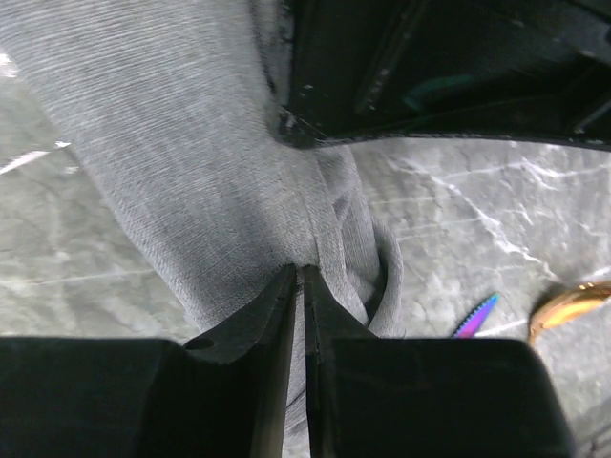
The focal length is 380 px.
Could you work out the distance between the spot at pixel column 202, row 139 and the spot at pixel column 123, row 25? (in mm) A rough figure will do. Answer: 37
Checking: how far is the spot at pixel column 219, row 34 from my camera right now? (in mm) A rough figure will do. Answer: 112
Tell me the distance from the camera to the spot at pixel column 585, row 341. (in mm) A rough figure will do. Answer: 277
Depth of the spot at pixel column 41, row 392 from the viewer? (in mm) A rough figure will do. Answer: 31
